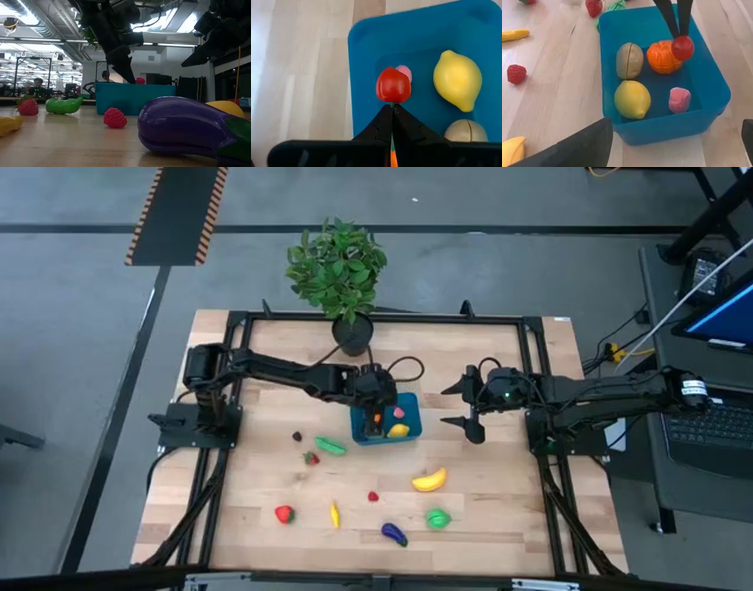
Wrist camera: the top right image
Query: I need the distance from the fingertips to the orange fruit at [660, 57]. In inches, please.
Result: Roughly 7.5 in.
Query: Check whether the lemon at [631, 98] sits less than 3 in away from the jaw tips. True or false?
Result: False
